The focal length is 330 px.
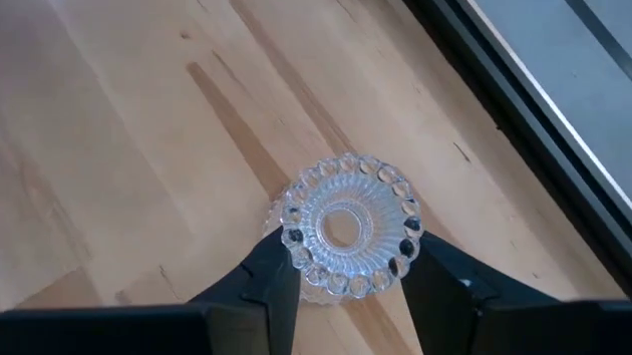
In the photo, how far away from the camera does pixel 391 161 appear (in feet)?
0.60

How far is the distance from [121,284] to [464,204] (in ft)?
0.61

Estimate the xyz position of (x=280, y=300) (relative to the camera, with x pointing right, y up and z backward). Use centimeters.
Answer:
(-0.8, -2.7, -7.0)

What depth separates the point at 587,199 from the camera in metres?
0.17

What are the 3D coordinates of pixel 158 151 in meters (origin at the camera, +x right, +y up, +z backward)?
(-0.084, 0.014, -0.174)

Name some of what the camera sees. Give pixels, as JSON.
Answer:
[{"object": "ribbed clear holder", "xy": [345, 228]}]

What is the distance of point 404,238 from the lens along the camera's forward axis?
88mm

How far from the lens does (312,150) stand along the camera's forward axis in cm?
18.2

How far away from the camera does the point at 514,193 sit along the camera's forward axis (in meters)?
0.19

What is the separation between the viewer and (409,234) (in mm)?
85

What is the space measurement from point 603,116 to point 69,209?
64.57 inches

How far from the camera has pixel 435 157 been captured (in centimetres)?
18.8

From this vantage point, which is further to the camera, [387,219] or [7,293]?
[7,293]

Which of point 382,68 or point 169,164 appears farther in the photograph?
point 382,68

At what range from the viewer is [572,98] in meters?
1.22

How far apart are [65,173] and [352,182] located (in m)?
0.16

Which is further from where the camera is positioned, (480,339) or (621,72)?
(621,72)

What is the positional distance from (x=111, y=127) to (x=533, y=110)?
0.760ft
